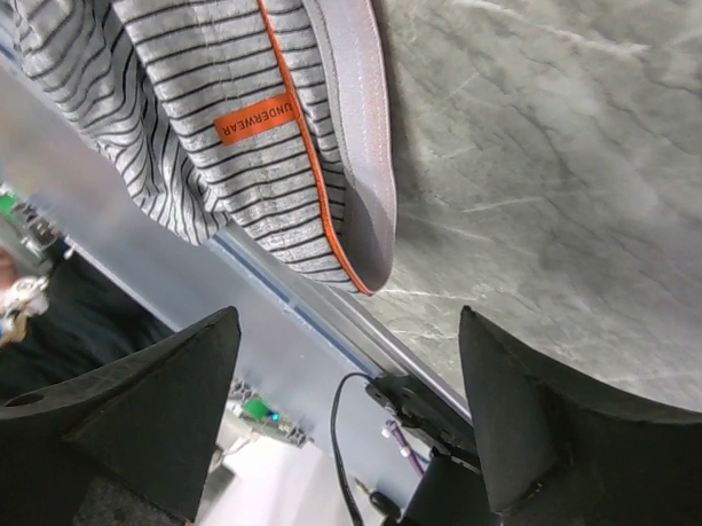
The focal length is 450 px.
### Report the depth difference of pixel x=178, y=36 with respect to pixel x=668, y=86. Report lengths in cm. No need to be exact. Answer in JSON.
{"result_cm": 5}

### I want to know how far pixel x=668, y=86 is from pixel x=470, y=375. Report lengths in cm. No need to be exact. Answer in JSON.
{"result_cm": 9}

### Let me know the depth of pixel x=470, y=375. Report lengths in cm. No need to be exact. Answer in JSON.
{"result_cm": 13}

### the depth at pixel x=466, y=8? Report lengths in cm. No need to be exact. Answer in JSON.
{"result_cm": 11}

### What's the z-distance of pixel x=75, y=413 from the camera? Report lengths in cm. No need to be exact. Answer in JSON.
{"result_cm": 7}

